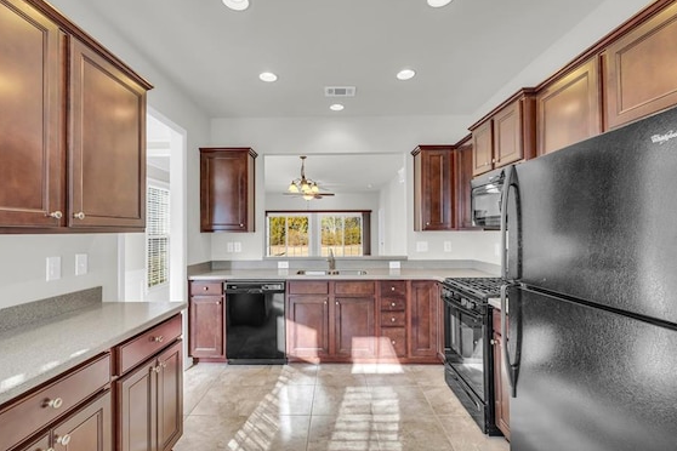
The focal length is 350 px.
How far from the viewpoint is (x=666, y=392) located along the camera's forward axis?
90cm

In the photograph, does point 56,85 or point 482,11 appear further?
point 482,11

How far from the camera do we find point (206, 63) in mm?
2834

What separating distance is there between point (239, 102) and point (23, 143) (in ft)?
8.59

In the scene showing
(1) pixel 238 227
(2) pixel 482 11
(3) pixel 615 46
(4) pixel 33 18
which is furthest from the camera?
(1) pixel 238 227

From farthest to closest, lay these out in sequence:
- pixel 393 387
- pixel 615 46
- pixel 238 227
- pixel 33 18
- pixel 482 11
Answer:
pixel 238 227 → pixel 393 387 → pixel 482 11 → pixel 615 46 → pixel 33 18

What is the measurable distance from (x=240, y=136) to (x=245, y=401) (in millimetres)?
2933

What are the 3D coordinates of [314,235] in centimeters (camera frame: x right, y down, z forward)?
(-74, 31, 1054)

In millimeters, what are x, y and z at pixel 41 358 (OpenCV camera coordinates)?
(-1082, 483, 1235)

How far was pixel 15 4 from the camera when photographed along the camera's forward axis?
127cm

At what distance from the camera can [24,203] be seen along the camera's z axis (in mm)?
1290

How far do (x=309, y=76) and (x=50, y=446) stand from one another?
2.96 metres

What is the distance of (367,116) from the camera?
13.9 ft

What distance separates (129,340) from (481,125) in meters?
3.01

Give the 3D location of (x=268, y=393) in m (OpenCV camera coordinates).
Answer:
(-0.61, 1.45, 3.00)

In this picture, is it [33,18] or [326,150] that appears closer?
[33,18]

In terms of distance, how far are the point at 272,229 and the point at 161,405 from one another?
869 centimetres

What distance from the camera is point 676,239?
33.8 inches

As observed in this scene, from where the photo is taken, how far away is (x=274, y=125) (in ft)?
13.9

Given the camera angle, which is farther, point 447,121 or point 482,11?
point 447,121

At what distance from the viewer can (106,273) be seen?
2.20 m

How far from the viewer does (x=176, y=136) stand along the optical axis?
138 inches

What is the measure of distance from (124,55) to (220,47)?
68 cm
